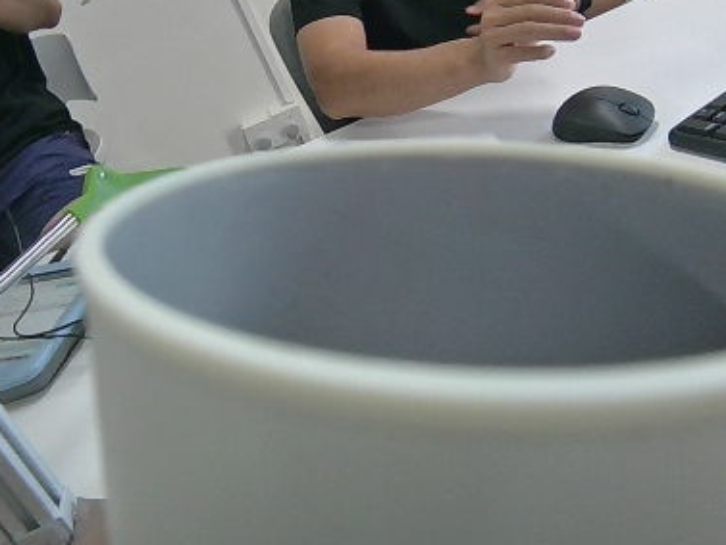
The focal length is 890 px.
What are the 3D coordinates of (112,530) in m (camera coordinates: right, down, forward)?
(-0.029, 0.029, 0.102)

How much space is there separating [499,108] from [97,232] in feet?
3.177

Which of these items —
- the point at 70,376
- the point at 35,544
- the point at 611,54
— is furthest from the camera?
the point at 611,54

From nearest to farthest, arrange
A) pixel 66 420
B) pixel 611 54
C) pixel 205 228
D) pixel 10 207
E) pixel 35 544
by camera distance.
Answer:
pixel 205 228 < pixel 35 544 < pixel 66 420 < pixel 611 54 < pixel 10 207

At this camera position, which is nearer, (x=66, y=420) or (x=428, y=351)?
(x=428, y=351)

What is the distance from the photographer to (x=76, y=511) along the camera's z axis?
1.778 feet

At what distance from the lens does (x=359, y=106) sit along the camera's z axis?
1.112 meters

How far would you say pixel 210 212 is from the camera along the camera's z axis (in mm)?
126

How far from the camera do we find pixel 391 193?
0.139 meters

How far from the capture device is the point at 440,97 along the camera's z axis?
41.32 inches

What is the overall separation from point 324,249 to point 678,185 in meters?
0.057

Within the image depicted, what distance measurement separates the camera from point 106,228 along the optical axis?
0.368 ft

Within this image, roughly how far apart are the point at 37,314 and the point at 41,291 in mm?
48

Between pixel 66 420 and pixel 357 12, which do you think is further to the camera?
pixel 357 12

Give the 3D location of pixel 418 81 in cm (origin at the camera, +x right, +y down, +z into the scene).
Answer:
(6.5, -22.4, 103.6)

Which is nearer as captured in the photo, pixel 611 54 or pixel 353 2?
pixel 611 54

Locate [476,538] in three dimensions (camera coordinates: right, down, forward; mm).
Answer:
(10, 24, 81)

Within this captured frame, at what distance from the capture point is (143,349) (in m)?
0.089

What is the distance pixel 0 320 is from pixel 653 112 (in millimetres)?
739

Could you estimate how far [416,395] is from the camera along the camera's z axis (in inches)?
3.08

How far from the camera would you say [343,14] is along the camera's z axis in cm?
112.9

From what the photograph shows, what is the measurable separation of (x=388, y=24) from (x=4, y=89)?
681 millimetres

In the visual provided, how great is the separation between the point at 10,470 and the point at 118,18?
6.226ft
